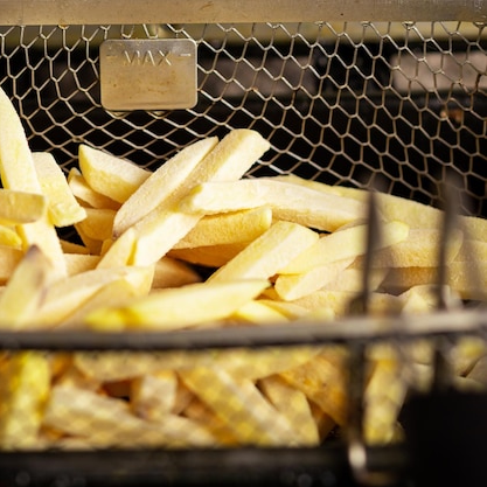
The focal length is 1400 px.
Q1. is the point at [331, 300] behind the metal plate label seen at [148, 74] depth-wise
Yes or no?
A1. no

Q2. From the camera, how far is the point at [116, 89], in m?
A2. About 0.508 m from the camera.

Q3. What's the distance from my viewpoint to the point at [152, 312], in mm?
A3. About 355 mm.

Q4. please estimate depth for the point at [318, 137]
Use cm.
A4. Roughly 52.4 cm from the viewpoint.

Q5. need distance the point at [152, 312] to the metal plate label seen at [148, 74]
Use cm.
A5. approx 16.7 cm

